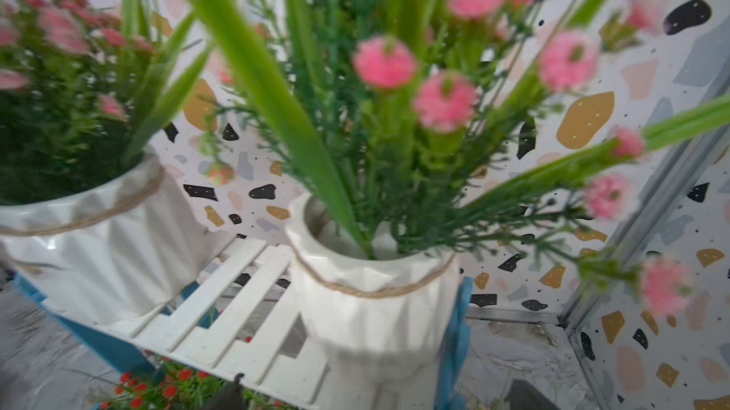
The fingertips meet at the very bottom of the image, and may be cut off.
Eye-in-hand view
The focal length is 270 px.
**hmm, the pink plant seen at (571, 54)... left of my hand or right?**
right

